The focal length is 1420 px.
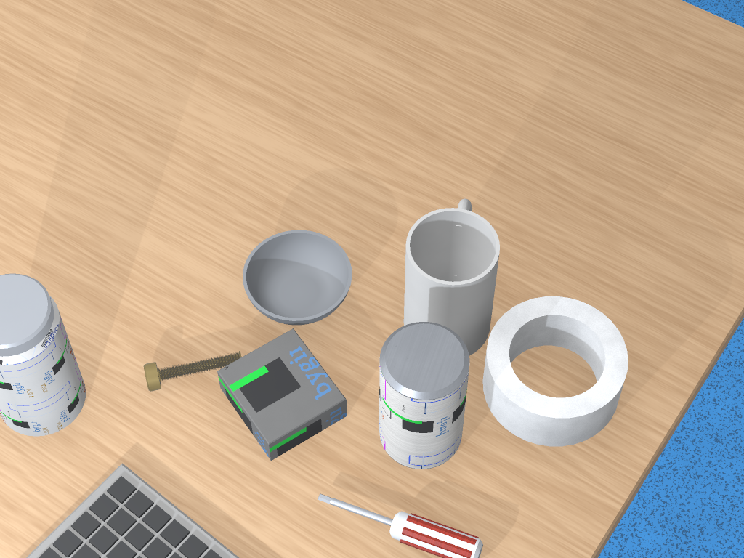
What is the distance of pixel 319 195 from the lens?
4.161 feet

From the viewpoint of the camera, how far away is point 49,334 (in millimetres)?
1045

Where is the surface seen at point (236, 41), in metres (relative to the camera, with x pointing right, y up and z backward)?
(-0.131, 0.230, -1.371)

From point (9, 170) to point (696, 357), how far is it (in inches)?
24.81

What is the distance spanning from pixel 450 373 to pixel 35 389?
1.032ft

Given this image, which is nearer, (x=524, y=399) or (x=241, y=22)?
(x=524, y=399)

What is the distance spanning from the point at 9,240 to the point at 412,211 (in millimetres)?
356

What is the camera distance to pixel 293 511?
1.099 m

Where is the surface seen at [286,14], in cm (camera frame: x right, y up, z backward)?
(-8.4, 26.0, -139.1)

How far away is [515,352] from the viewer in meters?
1.164

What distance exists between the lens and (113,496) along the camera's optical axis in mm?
1089

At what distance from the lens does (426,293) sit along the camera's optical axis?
1099 millimetres

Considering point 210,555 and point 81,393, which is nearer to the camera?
point 210,555

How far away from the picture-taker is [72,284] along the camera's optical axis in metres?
1.216

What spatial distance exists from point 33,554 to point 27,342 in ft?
0.545

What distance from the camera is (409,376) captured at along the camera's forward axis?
1.025 m
